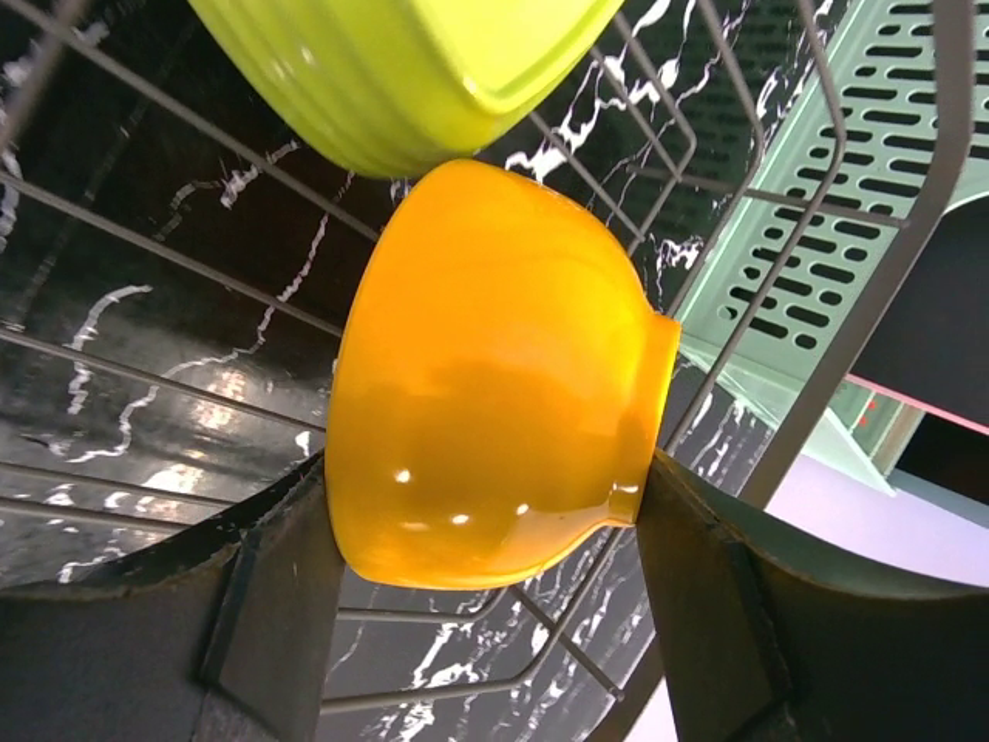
Estimate the distance from the camera to the dish rack seen at (x=859, y=173). roughly 0.302 meters
I'd like the distance from the camera to the glossy orange round plastic bowl. roughly 0.111 meters
Would the glossy orange round plastic bowl go between two walls 0.14 meters apart? Yes or no? yes
How far is the glossy orange round plastic bowl seen at (x=506, y=364) located from the dish rack seen at (x=859, y=173)? roughly 0.280 meters
